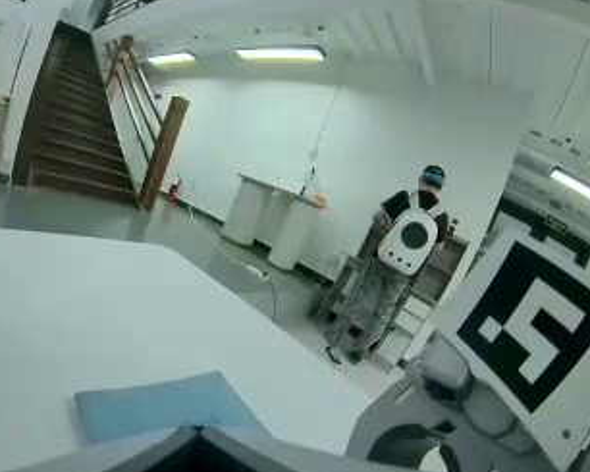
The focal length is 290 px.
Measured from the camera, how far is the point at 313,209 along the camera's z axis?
279.5 cm

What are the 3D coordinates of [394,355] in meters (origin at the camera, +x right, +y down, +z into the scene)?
(0.891, 0.981, 2.450)

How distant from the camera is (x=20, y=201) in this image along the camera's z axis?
141.1cm

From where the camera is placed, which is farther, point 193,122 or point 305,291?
point 193,122

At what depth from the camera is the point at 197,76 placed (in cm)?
414.3

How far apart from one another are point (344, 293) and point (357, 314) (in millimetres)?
350

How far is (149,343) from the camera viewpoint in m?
0.265

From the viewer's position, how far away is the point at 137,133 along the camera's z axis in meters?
3.042

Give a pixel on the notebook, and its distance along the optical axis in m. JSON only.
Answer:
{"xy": [155, 405], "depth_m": 0.188}

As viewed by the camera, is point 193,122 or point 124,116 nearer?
point 124,116

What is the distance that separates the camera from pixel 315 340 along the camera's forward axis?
7.669 feet

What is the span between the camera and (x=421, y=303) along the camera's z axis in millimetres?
2401

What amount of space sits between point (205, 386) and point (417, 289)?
2.656 metres

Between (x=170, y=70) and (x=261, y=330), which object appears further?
(x=170, y=70)

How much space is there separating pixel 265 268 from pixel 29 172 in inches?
86.61

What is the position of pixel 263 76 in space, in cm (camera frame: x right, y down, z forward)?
(-31.0, -208.0, 367.6)

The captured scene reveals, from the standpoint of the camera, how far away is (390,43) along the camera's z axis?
2804mm

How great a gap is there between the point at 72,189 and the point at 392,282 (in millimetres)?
2830
